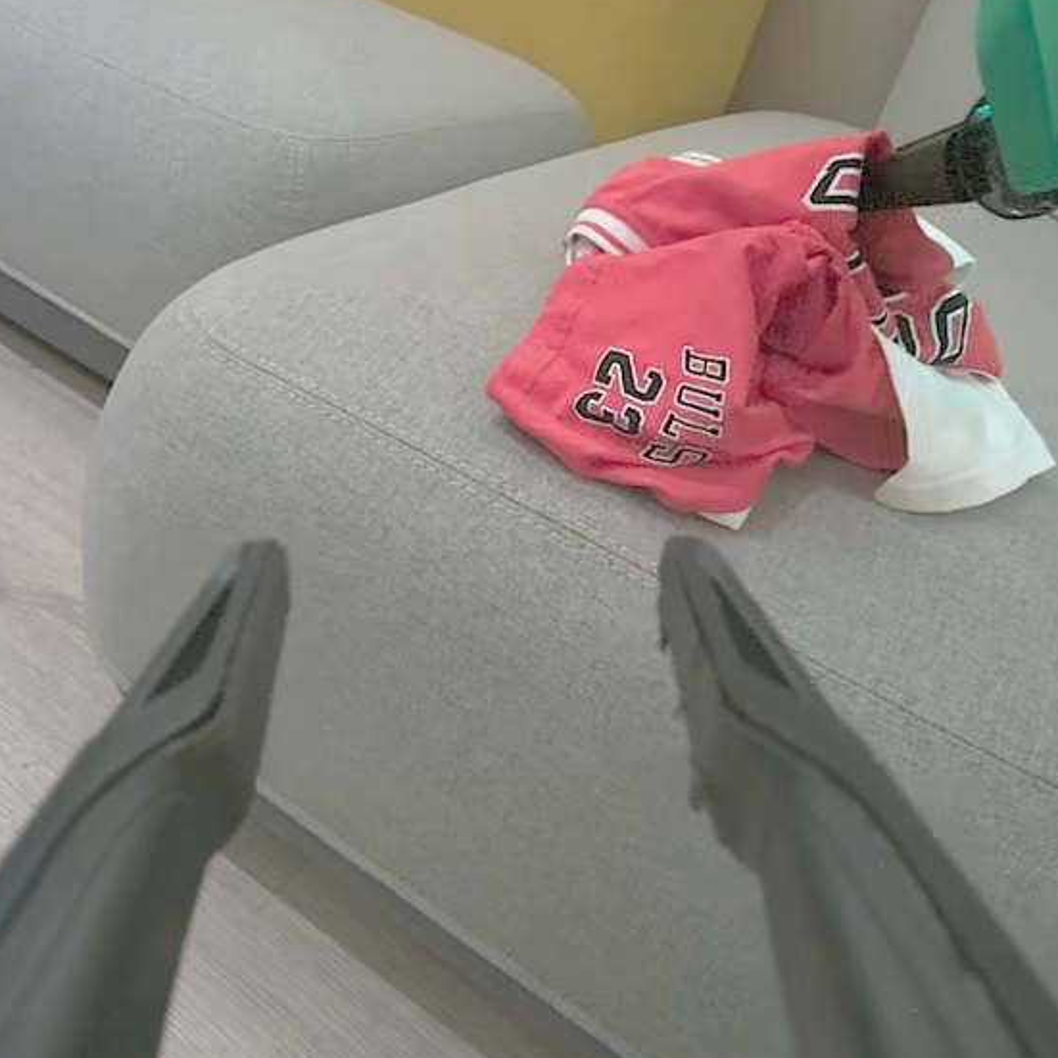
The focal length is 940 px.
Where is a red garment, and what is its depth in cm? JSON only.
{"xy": [696, 365], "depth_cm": 36.0}
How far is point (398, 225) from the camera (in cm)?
54.7
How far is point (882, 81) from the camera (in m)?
1.28
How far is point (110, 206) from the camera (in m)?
0.78
